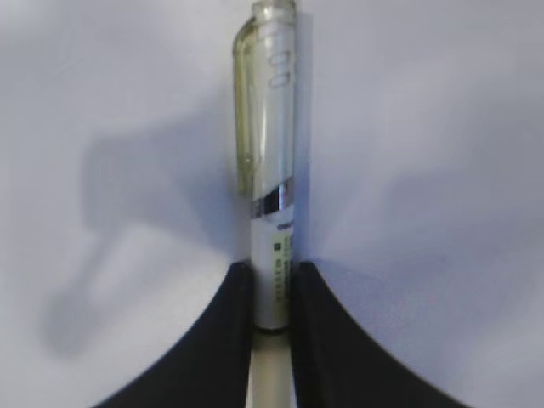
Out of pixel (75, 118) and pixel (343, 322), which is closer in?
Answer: Pretty sure it's pixel (343, 322).
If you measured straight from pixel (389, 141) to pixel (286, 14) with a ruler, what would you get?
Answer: Somewhere around 4.1 centimeters.
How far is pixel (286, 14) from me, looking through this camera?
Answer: Depth: 10.1 centimeters.
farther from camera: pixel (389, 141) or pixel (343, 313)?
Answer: Pixel (389, 141) sits farther back.
